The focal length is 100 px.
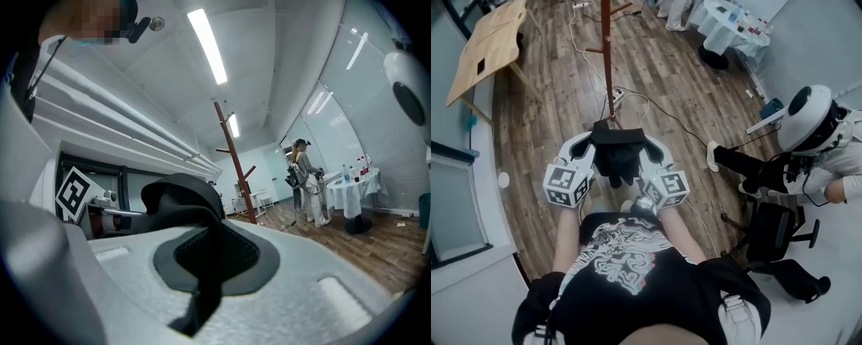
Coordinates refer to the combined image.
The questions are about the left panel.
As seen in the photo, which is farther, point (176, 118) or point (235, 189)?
point (235, 189)

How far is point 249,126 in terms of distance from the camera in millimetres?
4269

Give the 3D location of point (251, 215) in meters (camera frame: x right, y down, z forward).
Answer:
(0.193, 0.254, 0.528)

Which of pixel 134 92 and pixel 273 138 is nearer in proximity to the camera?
pixel 134 92

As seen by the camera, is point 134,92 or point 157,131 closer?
point 157,131

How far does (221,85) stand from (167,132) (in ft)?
6.423

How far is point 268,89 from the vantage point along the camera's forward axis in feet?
8.092

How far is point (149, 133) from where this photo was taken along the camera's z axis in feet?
4.269

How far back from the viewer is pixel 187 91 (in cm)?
202.3

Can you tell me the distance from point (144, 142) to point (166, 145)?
0.386 m

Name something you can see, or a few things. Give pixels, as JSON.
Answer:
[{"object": "cloth", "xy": [180, 197]}]

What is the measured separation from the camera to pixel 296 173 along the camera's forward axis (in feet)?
5.223

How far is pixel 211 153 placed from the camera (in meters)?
5.274

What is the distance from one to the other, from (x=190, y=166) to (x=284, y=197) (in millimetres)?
4005

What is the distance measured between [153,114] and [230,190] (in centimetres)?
396.0

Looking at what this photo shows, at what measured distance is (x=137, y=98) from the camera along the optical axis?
148.5cm

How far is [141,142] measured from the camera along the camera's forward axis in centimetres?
141.9

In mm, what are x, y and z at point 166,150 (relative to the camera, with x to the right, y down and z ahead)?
(-964, -373, 1811)
